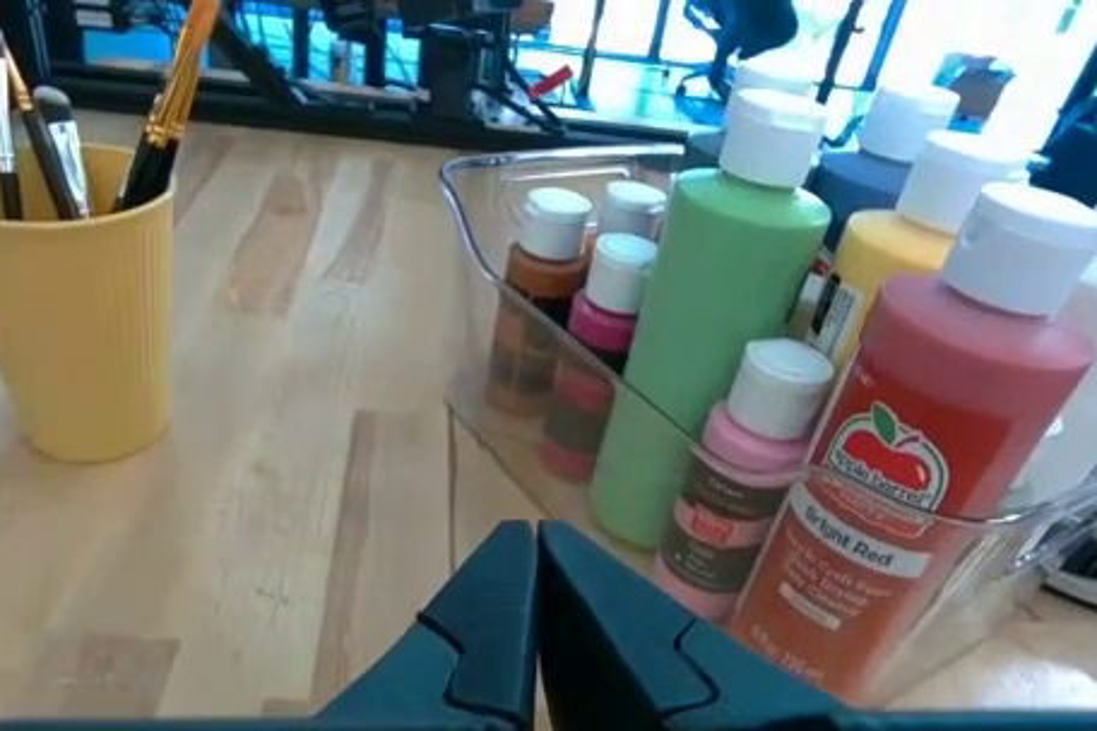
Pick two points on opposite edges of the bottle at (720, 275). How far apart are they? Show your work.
True size ≈ 16.2 cm
Edges: (614, 535), (794, 97)
Size in the image = √((794 − 614)² + (535 − 97)²) = 474 px
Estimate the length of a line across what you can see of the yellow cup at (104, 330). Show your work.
True size ≈ 11.9 cm
Edges: (28, 153), (152, 440)
Size in the image = √((152 − 28)² + (440 − 153)²) = 313 px
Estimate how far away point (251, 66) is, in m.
0.66
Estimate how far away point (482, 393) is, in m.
0.34
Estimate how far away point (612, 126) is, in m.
0.75
